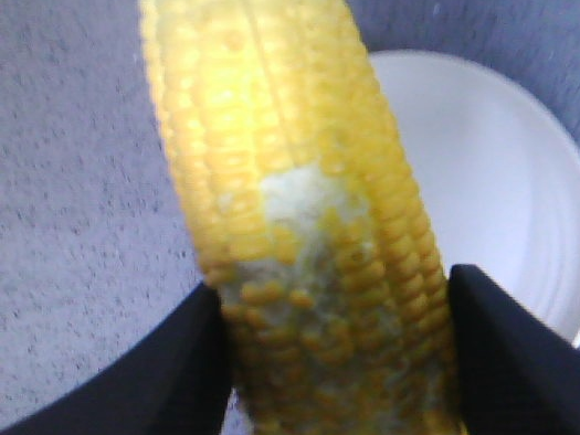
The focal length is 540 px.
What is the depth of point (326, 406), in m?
0.098
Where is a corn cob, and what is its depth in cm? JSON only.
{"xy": [298, 191], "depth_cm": 9.2}
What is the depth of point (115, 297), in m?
0.321
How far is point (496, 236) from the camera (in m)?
0.277
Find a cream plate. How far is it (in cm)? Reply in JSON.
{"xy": [512, 199], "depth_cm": 27.8}
